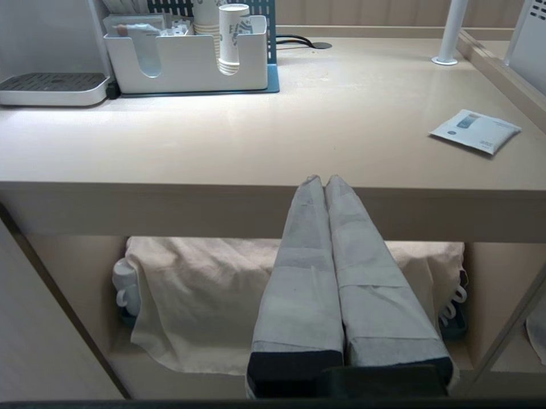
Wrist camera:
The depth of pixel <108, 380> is 85.5 cm.
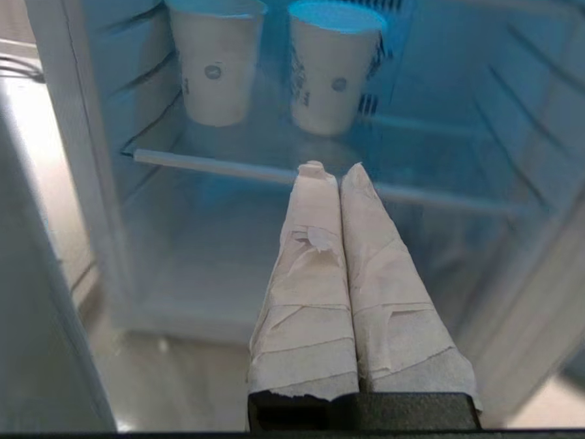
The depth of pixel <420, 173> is 36.0 cm.
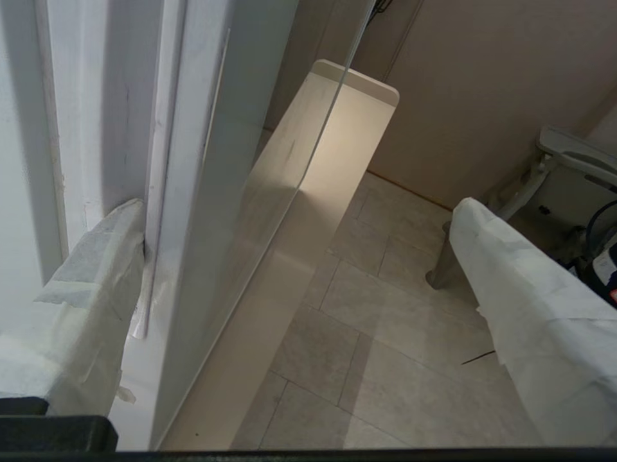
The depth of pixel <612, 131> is 211.2 cm.
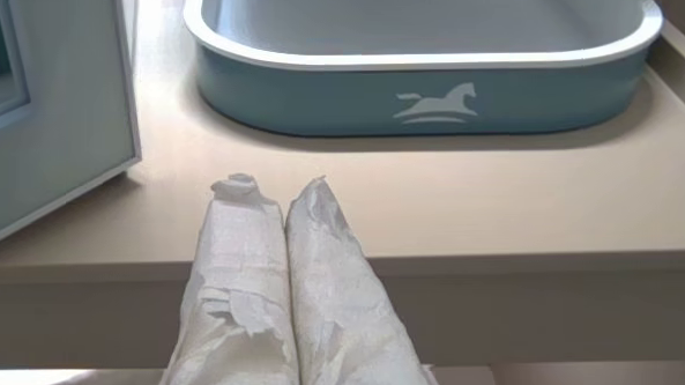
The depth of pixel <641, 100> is 60.8 cm.
